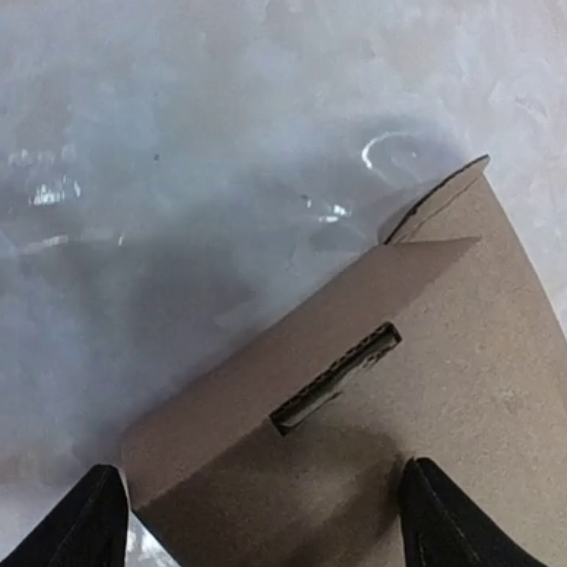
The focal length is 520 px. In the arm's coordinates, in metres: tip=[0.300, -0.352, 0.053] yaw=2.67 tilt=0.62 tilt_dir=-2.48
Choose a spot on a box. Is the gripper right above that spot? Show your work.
Box: pixel (430, 351)
Spot straight below the gripper: (260, 487)
Error right in the image ≈ 0.034 m
Error up in the image ≈ 0.026 m
Image right, in the arm's axes = (cos(yaw), sin(yaw)) = (cos(2.67), sin(2.67)) = (-0.891, 0.454)
Image up, in the arm's axes = (-sin(yaw), cos(yaw)) = (-0.454, -0.891)
Move = error right * image right + error up * image up = 0.034 * (-0.891, 0.454) + 0.026 * (-0.454, -0.891) = (-0.042, -0.008) m
Target = tip + move = (0.300, -0.352) + (-0.042, -0.008) = (0.258, -0.360) m
Distance to move = sqrt((-0.042)^2 + (-0.008)^2) = 0.043 m
Lined up (within 0.02 m)? 0.043 >= 0.02, so no
